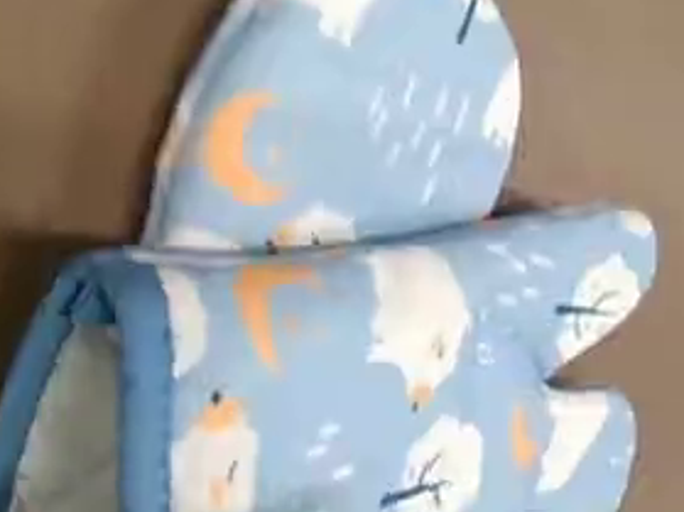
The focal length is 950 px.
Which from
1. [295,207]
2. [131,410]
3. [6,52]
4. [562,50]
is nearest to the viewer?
[131,410]

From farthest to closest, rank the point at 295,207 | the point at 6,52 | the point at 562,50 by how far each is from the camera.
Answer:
the point at 562,50 > the point at 295,207 > the point at 6,52

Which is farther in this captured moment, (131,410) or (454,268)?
(454,268)

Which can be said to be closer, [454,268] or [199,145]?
[199,145]

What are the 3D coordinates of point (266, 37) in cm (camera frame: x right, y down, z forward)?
(-1.6, -4.5, 19.9)

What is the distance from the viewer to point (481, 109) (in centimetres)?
25.3

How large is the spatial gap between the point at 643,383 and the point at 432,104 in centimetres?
21.2

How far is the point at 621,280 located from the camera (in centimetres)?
29.5

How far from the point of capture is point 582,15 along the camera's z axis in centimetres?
30.2

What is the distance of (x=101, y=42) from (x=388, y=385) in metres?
0.097

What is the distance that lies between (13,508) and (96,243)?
6.2 cm

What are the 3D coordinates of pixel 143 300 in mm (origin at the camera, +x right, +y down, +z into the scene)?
(-34, 8, 162)

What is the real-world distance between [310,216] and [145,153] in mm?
40

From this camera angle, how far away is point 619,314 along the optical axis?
305 mm

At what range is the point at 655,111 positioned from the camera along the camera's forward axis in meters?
0.345

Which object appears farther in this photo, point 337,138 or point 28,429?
point 337,138

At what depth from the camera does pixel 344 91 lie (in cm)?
21.5

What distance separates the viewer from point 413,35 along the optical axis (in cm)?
22.6

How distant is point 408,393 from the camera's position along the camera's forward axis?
0.221 metres

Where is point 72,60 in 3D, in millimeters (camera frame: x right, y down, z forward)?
(-56, -40, 196)

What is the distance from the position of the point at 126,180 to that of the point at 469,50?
3.64 inches

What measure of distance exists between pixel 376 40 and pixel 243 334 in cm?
8.0

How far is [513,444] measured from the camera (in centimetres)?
27.2
